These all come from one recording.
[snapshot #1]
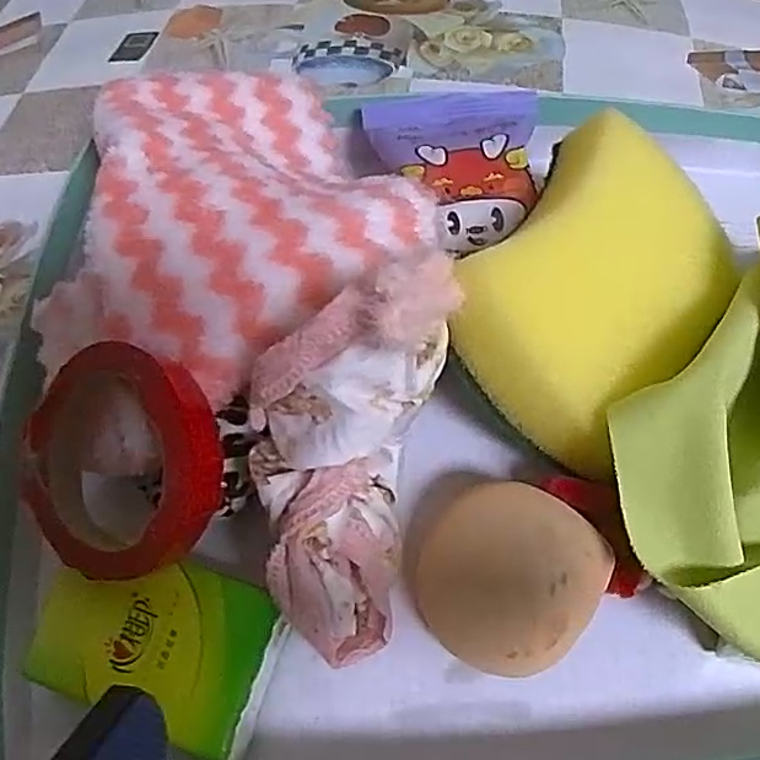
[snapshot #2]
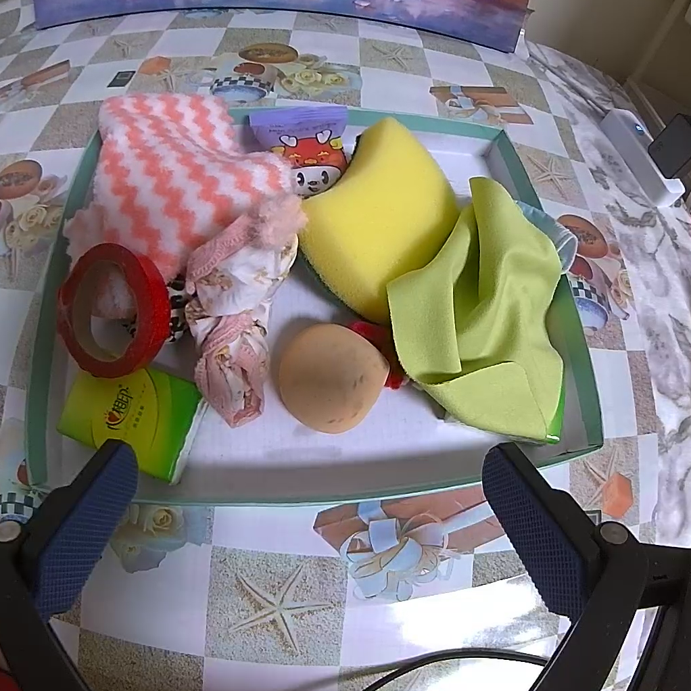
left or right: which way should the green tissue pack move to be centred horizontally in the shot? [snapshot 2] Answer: Right
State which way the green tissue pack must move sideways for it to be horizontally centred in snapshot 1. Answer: Right
